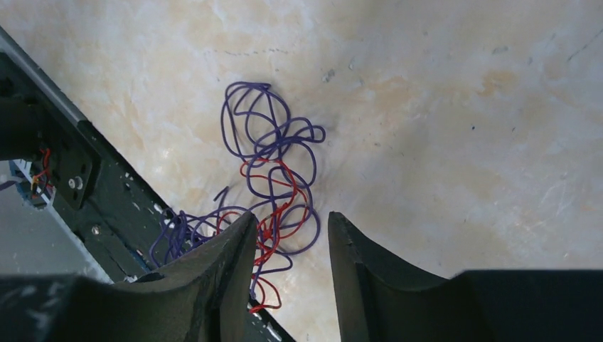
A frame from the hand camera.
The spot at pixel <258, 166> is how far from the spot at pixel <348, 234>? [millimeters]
117 millimeters
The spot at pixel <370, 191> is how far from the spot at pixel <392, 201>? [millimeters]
14 millimeters
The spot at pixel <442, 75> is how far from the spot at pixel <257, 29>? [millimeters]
116 millimeters
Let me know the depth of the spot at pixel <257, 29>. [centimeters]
19.6 centimeters
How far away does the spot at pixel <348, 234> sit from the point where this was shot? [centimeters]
10.8 centimeters
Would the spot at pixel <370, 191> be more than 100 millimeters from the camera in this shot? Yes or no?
yes
